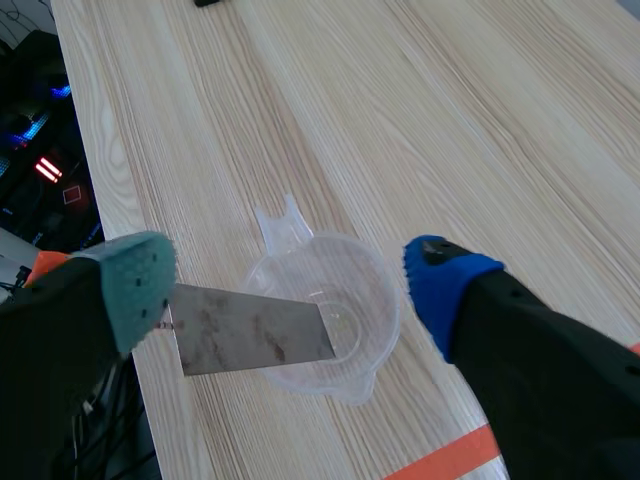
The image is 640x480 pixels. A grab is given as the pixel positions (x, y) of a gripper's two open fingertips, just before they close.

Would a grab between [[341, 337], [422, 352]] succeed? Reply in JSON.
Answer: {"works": true}

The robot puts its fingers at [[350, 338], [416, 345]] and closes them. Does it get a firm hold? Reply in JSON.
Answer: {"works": true}

